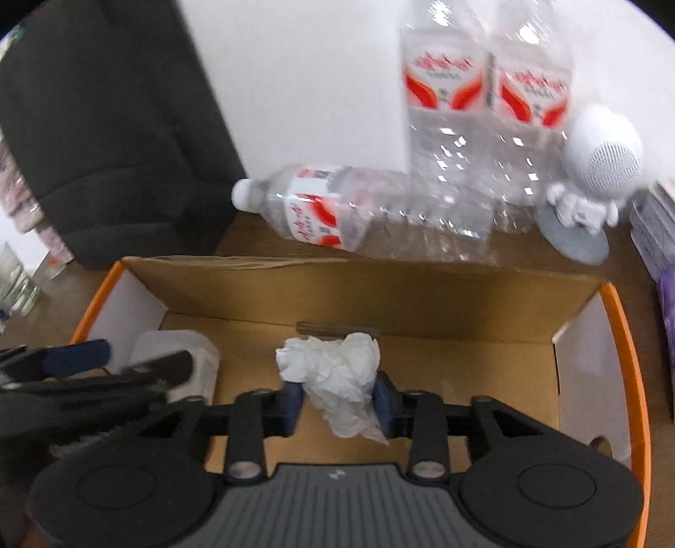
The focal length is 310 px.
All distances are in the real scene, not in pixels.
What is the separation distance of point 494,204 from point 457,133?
5.9cm

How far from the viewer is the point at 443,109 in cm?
17.2

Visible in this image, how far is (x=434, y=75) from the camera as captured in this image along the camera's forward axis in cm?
15.3

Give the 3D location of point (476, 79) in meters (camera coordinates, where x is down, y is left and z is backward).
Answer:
(-0.143, -0.088, -0.147)

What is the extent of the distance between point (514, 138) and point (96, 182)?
0.34 m

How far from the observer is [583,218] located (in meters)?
0.20

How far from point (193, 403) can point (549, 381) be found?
19.6 centimetres

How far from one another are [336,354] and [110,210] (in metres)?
0.26

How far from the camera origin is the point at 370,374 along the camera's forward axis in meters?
0.12

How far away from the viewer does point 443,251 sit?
0.19m

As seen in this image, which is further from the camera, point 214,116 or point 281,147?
point 281,147

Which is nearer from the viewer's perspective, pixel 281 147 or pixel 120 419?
pixel 120 419

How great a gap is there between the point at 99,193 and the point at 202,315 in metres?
0.15

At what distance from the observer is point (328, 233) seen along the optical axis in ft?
0.74

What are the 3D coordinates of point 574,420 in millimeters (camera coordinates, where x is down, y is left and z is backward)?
(66, -132, -130)

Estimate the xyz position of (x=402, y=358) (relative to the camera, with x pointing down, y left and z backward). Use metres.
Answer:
(0.034, -0.040, -0.192)

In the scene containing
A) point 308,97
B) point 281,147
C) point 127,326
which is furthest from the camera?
point 281,147

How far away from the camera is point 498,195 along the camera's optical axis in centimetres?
22.0

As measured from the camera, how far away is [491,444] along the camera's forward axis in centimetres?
6.2

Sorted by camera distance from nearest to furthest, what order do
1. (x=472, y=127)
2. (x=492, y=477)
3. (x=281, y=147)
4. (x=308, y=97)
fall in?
(x=492, y=477), (x=472, y=127), (x=308, y=97), (x=281, y=147)

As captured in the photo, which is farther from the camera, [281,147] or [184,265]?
[281,147]

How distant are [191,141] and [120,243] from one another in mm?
133

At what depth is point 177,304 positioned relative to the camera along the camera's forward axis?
23.1 cm
